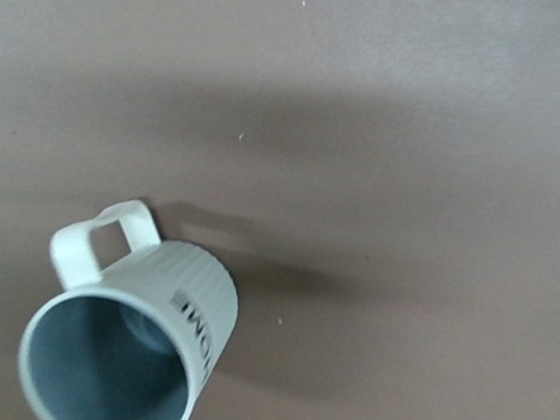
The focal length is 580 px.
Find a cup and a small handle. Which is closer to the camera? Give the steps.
Cup: pixel (121, 351), depth ≈ 32.8 cm
Small handle: pixel (77, 268), depth ≈ 26.9 cm
Compare the depths: 26.9 < 32.8
Closer to the camera: small handle
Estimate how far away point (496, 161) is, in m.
0.308
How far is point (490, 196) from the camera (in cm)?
31.3
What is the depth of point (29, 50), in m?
0.321
